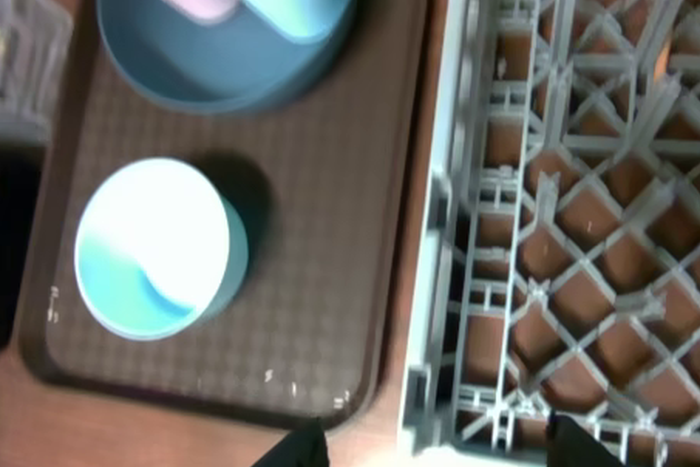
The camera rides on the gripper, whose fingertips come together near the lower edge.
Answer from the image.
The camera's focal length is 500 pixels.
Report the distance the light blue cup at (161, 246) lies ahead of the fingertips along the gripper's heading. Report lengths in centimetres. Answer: About 28.0 cm.
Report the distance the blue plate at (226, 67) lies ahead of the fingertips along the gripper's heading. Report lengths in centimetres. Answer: About 34.8 cm.
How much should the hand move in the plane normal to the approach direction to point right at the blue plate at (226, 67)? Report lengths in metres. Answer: 0.159 m left, 0.057 m up.
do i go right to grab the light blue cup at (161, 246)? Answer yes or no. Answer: No.
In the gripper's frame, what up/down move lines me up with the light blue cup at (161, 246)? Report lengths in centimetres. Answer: 6.7 cm down.
